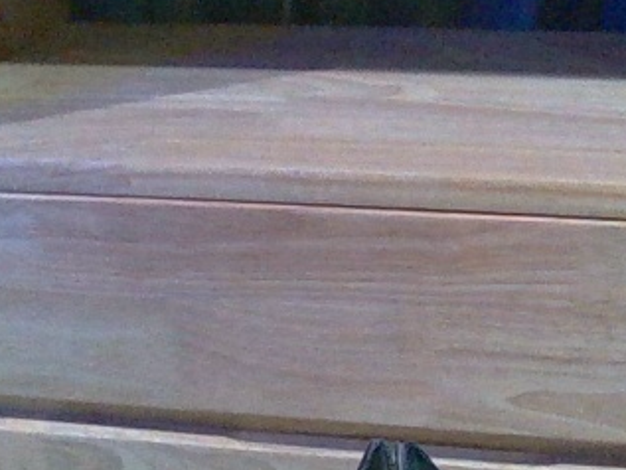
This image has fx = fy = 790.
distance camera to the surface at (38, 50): 58 cm
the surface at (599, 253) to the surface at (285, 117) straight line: 18 cm
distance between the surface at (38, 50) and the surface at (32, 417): 27 cm
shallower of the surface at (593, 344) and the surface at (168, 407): the surface at (593, 344)
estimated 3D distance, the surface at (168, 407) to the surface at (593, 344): 23 cm
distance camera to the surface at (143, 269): 40 cm
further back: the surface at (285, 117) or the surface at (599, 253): the surface at (285, 117)
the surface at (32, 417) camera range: 48 cm
